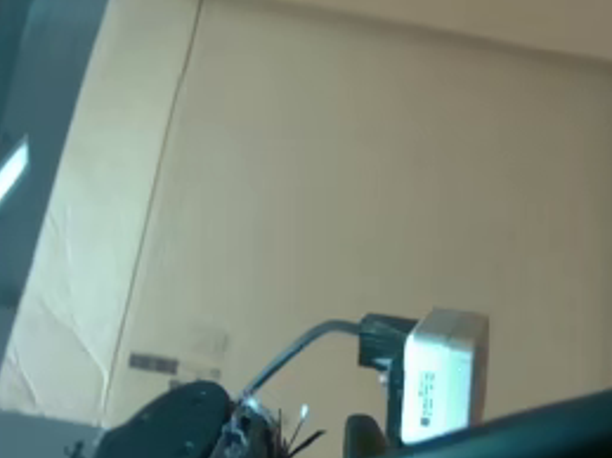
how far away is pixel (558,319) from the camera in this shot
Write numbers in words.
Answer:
Forty-two inches.
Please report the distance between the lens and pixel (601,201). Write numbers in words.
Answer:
Forty-three inches.
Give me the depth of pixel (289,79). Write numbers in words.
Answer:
Forty-three inches.
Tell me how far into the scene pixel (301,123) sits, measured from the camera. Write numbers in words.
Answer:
Forty-three inches.
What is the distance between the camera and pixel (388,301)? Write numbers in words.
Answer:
Forty-two inches.
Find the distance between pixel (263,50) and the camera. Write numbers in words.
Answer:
Forty-four inches.
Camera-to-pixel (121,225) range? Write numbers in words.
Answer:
Forty-one inches.
